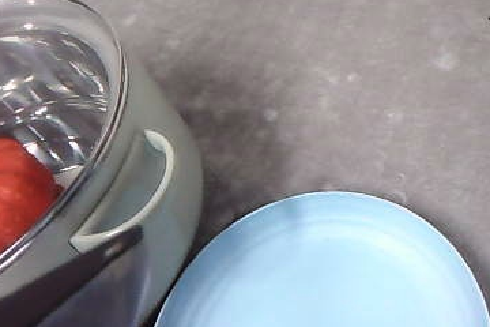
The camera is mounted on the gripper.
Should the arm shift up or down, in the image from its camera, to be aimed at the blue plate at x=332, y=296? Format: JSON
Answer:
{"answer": "down"}
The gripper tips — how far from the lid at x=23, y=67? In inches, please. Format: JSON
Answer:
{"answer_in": 14.5}
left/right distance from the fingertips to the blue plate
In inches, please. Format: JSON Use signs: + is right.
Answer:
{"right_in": 0.1}
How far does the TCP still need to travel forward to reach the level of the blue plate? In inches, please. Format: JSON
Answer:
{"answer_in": 8.0}
